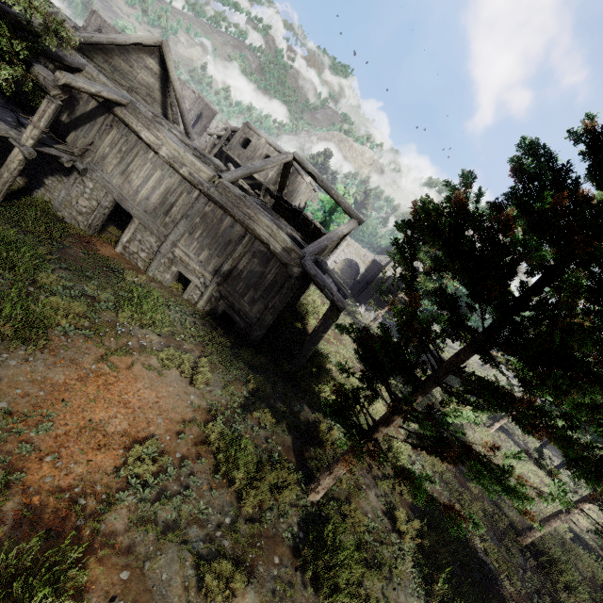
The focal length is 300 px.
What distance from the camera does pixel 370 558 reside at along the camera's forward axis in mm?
7047

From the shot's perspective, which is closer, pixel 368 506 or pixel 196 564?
pixel 196 564

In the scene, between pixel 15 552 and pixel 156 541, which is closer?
pixel 15 552

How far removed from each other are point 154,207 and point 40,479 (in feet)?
32.2

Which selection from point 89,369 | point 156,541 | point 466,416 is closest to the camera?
point 156,541

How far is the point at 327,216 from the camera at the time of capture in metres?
28.6

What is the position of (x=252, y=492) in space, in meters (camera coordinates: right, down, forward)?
(-1.05, 4.05, 6.41)

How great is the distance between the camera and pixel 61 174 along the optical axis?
12.4 m

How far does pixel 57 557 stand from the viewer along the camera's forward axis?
3744 millimetres

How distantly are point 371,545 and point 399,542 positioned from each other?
1.24 meters

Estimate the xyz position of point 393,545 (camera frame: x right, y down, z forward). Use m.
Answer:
(2.36, 6.29, 7.76)

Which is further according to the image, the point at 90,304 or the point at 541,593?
the point at 541,593

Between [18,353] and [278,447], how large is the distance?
20.2 feet

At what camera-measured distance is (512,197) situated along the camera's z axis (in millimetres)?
6281

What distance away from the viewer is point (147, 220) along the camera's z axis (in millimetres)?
11961

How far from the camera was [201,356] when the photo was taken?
8820mm

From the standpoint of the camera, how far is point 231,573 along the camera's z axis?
16.4ft

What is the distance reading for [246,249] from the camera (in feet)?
37.8

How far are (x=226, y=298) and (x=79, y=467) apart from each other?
24.2 ft

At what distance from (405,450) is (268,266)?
909 cm

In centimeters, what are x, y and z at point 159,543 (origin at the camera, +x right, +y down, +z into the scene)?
(-231, 395, 492)

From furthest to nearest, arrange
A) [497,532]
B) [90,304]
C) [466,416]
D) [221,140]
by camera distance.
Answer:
[221,140], [497,532], [90,304], [466,416]

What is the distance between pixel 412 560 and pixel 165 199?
14062 millimetres
